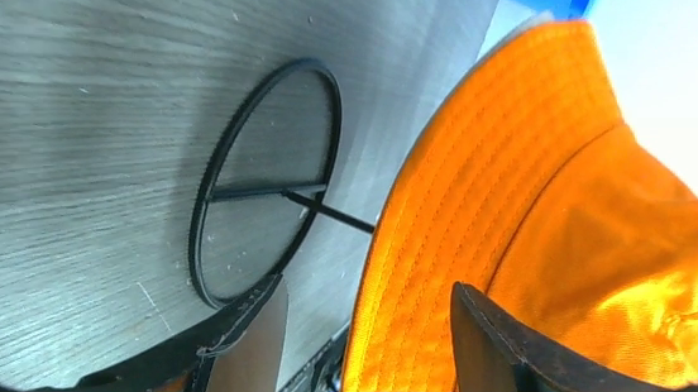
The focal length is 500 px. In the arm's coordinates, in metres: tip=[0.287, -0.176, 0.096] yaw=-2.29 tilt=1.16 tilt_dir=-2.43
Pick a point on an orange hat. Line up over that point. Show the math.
Orange hat: pixel (527, 197)
Spot straight below the gripper: (130, 189)
Error right in the image: about 0.070 m
Error up in the image: about -0.020 m
Image right, in the arm's axes = (cos(yaw), sin(yaw)) = (cos(-2.29), sin(-2.29)) = (-0.659, -0.752)
Image up, in the arm's axes = (-sin(yaw), cos(yaw)) = (0.752, -0.659)
Move = error right * image right + error up * image up = 0.070 * (-0.659, -0.752) + (-0.020) * (0.752, -0.659) = (-0.061, -0.039) m
New position = tip + move = (0.287, -0.176) + (-0.061, -0.039) = (0.226, -0.215) m
Length of the move = sqrt((-0.061)^2 + (-0.039)^2) = 0.072 m
Lined up before the move (within 0.02 m)? 0.072 >= 0.02, so no
